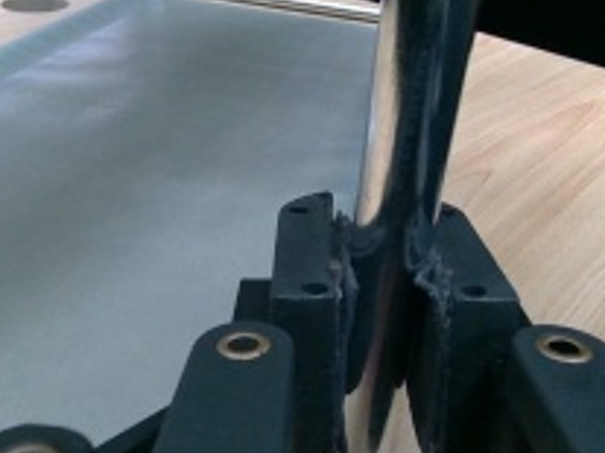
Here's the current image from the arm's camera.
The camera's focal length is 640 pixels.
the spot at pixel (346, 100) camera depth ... 38.5 cm
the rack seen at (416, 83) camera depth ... 7.6 cm
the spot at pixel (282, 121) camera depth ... 35.3 cm
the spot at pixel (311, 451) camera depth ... 8.2 cm
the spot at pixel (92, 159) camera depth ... 29.8 cm
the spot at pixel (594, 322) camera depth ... 23.0 cm
